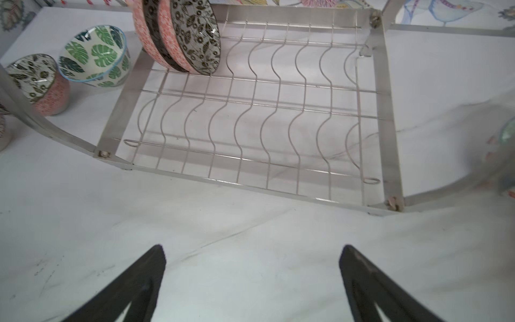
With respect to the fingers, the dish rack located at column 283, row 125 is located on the right.
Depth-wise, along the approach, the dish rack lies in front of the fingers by 21 centimeters.
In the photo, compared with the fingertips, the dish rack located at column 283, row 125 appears higher.
